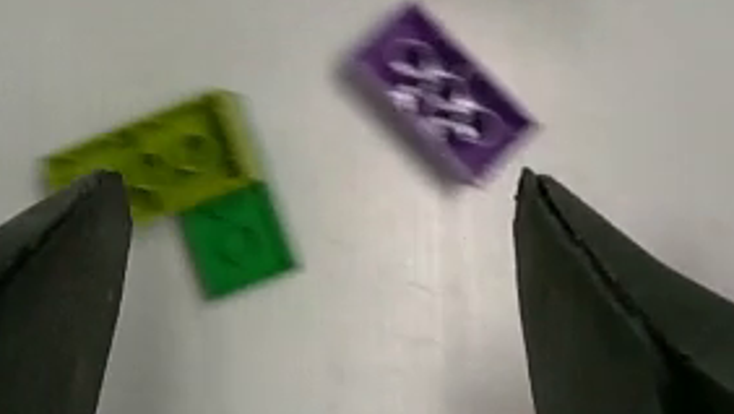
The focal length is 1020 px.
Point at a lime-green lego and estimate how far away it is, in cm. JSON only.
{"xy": [186, 154], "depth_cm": 33.5}
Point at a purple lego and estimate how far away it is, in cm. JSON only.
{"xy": [409, 63], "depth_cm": 35.9}
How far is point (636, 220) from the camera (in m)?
0.377
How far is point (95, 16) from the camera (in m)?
0.363
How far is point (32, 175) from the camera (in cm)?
34.9
